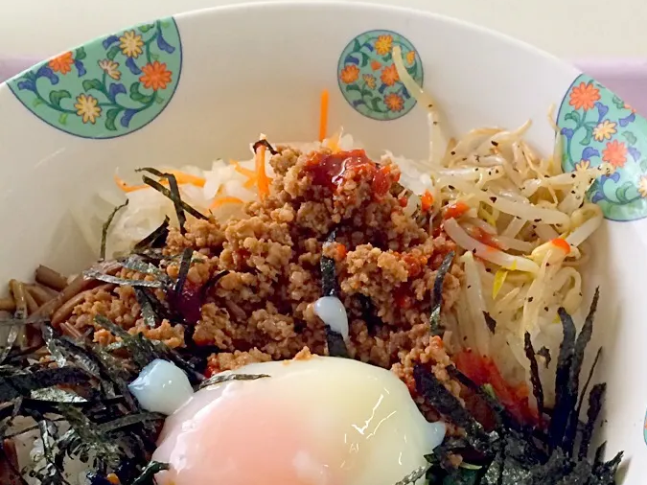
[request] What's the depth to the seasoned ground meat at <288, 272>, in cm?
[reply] approximately 28.4 cm
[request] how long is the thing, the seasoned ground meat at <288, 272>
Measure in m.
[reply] approximately 0.085 m
